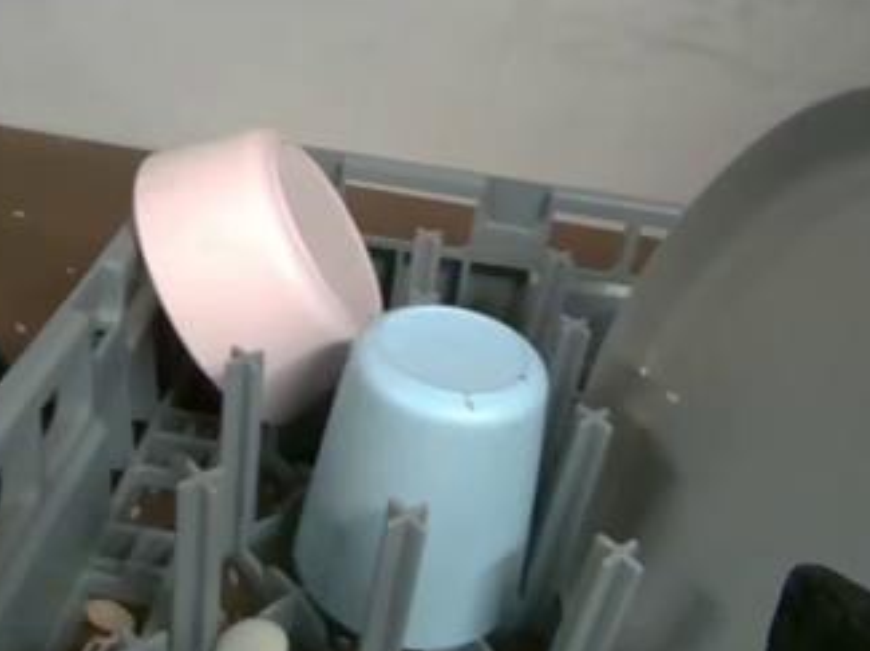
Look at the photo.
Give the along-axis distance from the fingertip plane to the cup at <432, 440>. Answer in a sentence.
In the pointing direction, the distance still to close between the jaws and the cup at <432, 440> is 122 mm.
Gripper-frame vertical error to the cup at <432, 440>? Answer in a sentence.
For the arm to point straight at the cup at <432, 440>, its up/down shift in the end effector's frame is 62 mm down.
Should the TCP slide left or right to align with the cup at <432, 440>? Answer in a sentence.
To center on the cup at <432, 440>, the arm must translate right.
